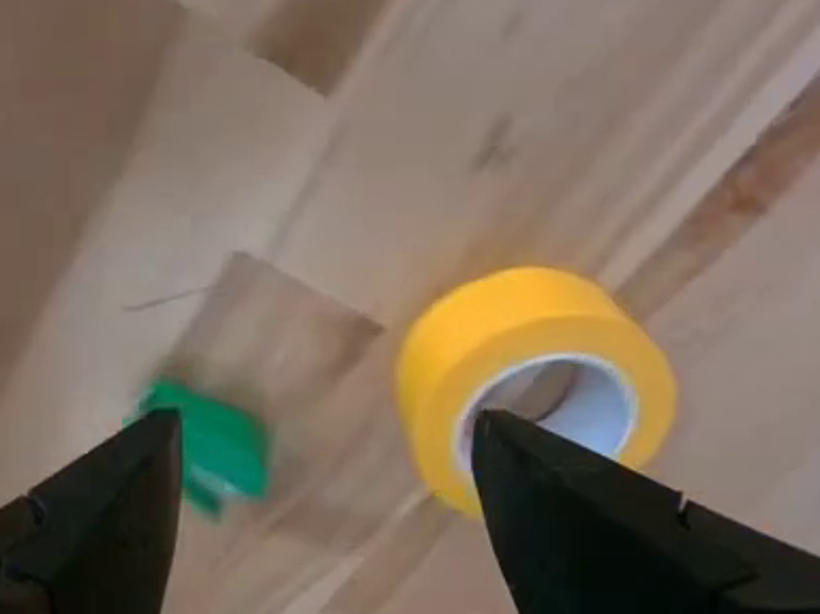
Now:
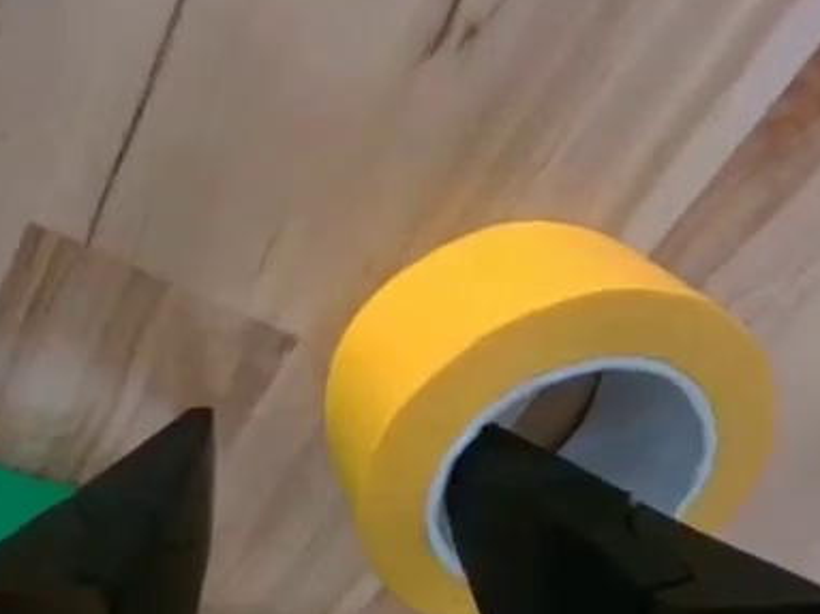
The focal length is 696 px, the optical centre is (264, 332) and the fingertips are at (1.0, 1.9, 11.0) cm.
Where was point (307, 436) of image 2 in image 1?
[383, 392]
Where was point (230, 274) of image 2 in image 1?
[350, 286]
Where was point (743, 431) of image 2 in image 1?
[655, 404]
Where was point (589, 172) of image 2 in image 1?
[576, 239]
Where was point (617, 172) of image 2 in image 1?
[594, 240]
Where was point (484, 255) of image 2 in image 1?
[503, 287]
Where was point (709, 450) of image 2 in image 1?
[633, 414]
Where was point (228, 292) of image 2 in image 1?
[347, 297]
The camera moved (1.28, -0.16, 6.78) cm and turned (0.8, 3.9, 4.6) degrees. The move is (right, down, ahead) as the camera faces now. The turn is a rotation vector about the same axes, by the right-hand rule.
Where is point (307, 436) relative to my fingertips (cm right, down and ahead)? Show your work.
In image 1: (383, 392)
Lens distortion: small
Without the rotation = (383, 392) rotated by (-0.8, -3.9, -4.6) degrees = (340, 393)
Parallax in y = 393 - 436 = -43 px
Pixels from centre = 393 - 332 = 61 px
Depth = (focal length · move down - pixels from centre · move ahead) / parallax = (696 · (-0.16) - 61 · 6.78) / (-43) = (-111.36 - 413.58) / (-43) = -524.94 / (-43) = 12.2 cm
Right of the camera = (x - centre x) · depth / focal length = (307 - 264) · 12.2 / 696 = 0.8 cm
Down from the camera = (y - centre y) · depth / focal length = (436 - 332) · 12.2 / 696 = 1.8 cm
Offset = (right, down, depth) - fingertips = (0.8, 1.8, 12.2) - (1.0, 1.9, 11.0) = (-0.2, -0.1, 1.2) cm
Between the fingers? maybe
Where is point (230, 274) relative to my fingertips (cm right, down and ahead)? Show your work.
In image 1: (350, 286)
Lens distortion: small
Without the rotation = (350, 286) rotated by (-0.8, -3.9, -4.6) degrees = (299, 291)
Parallax in x = 299 - 230 = 69 px
Pixels from centre = 299 - 264 = 35 px
Depth = (focal length · move right - pixels from centre · move ahead) / parallax = (696 · 1.28 - 35 · 6.78) / 69 = (890.88 - 237.3) / 69 = 653.58 / 69 = 9.5 cm
Right of the camera = (x - centre x) · depth / focal length = (230 - 264) · 9.5 / 696 = -0.5 cm
Down from the camera = (y - centre y) · depth / focal length = (274 - 332) · 9.5 / 696 = -0.8 cm
Offset = (right, down, depth) - fingertips = (-0.5, -0.8, 9.5) - (1.0, 1.9, 11.0) = (-1.5, -2.7, -1.5) cm
Between the fingers? no
